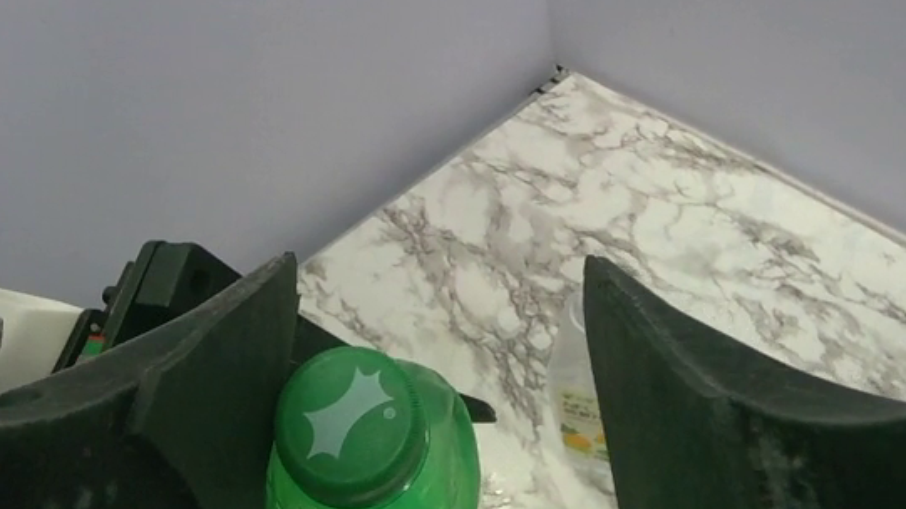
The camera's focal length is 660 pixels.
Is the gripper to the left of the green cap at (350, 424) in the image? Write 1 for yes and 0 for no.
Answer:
0
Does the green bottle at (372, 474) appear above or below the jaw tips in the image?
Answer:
Below
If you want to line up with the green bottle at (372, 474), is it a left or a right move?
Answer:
Left
